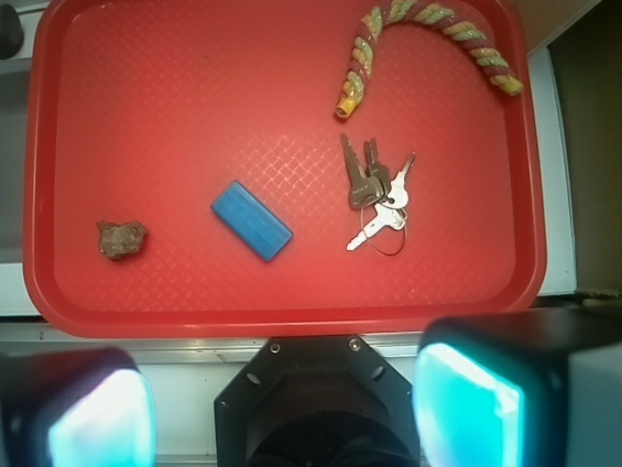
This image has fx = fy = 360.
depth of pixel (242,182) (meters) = 0.283
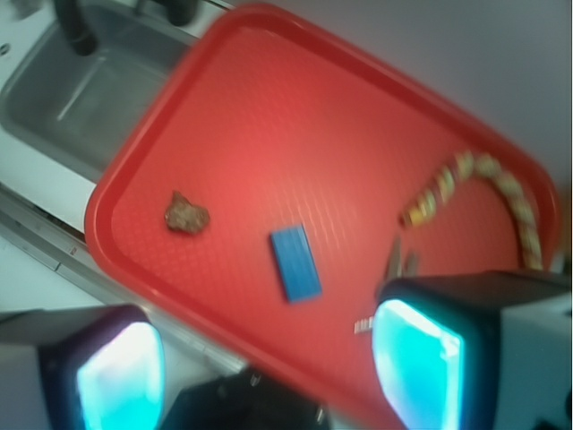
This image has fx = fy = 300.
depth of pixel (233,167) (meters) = 0.267
